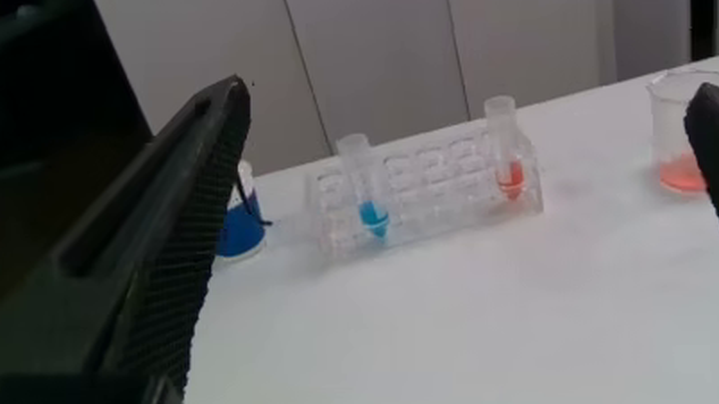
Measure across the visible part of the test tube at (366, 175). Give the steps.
Physical span ≈ 10.6 cm
Opposite edges: (353, 134), (385, 232)
Span in the image = √((385 - 353)² + (232 - 134)²) = 103 px
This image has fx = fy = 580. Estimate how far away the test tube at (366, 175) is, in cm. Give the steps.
Depth = focal length · physical span / span in the image = 580 · 10.6 / 103 = 59.7 cm
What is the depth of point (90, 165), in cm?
300.0
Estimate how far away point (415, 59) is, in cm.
152.8
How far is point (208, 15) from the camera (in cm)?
135.2
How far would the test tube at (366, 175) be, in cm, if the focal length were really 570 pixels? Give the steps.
Depth = focal length · physical span / span in the image = 570 · 10.6 / 103 = 58.7 cm
